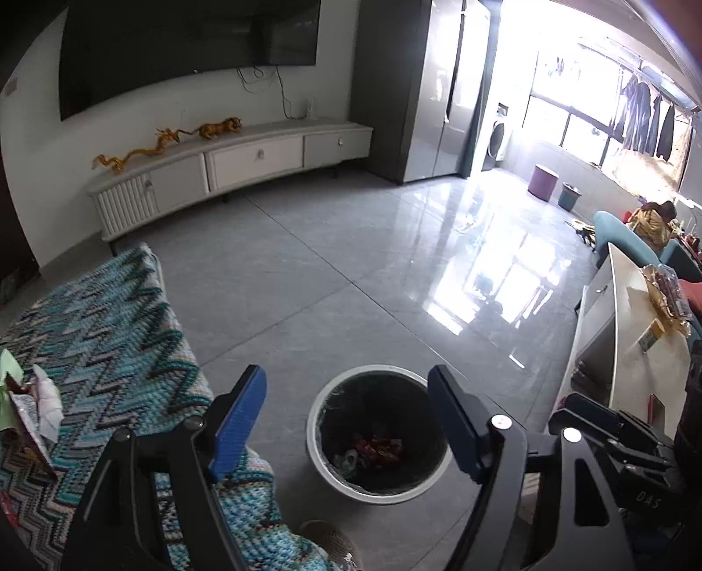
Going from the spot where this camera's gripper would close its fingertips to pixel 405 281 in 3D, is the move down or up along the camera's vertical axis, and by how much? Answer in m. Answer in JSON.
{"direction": "up", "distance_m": 0.092}

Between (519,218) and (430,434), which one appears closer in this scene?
(430,434)

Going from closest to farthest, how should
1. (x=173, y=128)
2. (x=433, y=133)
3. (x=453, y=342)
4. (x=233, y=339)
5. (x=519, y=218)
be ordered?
(x=233, y=339) → (x=453, y=342) → (x=173, y=128) → (x=433, y=133) → (x=519, y=218)

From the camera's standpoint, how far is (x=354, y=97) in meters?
1.663

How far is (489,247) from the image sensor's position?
4.453 ft

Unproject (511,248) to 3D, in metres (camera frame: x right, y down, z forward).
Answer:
(0.995, -0.282, 1.395)

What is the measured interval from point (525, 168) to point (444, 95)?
2127 mm

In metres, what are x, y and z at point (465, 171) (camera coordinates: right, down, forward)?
(1.133, -1.187, 2.201)

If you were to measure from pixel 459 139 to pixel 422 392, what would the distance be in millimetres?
2253

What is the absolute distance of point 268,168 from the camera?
138.9 cm

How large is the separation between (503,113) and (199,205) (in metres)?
3.201

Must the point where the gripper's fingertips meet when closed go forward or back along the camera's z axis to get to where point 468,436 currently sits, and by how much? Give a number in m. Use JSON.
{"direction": "back", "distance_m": 0.063}

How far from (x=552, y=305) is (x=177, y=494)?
1493 millimetres

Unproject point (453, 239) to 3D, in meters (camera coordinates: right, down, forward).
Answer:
(0.576, -0.303, 1.361)

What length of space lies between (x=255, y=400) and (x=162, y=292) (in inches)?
10.50

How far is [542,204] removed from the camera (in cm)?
225.4

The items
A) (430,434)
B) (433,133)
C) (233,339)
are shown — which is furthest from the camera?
(433,133)

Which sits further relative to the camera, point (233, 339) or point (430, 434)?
point (233, 339)

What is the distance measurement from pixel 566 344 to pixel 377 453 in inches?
39.69

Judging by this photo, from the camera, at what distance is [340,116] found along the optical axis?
69.50 inches

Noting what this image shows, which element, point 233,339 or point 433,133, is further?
point 433,133

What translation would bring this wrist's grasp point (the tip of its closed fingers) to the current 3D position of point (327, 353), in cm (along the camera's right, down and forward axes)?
(-6.0, 14.0, 66.7)

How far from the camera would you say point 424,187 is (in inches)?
73.04

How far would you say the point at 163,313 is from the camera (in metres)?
0.243

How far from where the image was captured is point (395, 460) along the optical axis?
49.9 centimetres

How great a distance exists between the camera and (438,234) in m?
1.377

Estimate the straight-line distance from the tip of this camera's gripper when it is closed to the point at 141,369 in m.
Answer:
0.218
